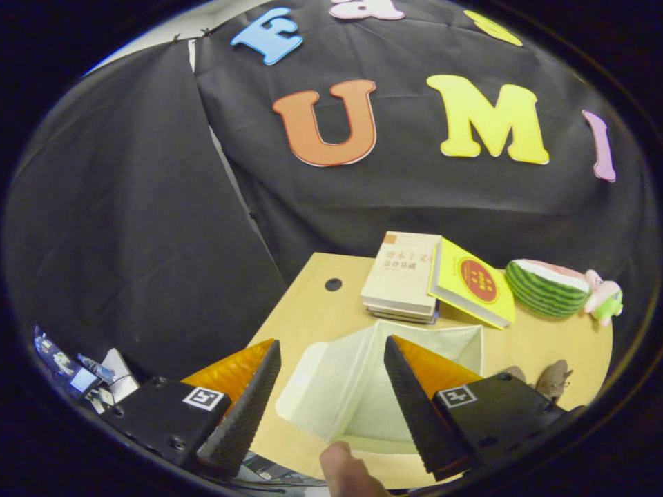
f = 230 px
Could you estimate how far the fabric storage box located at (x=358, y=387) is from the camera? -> 27.5 cm
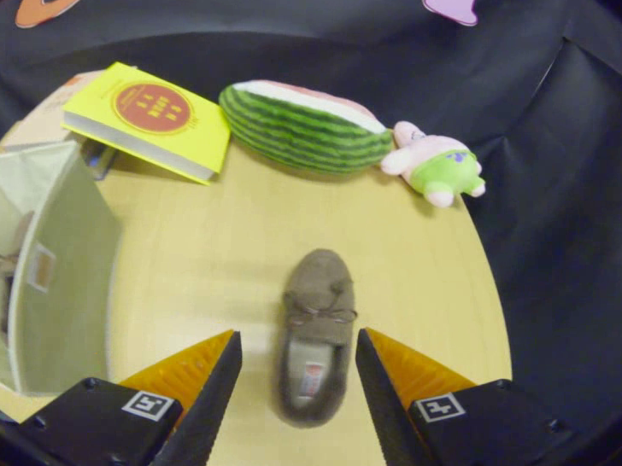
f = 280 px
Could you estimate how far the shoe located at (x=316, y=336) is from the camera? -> 24.7 cm
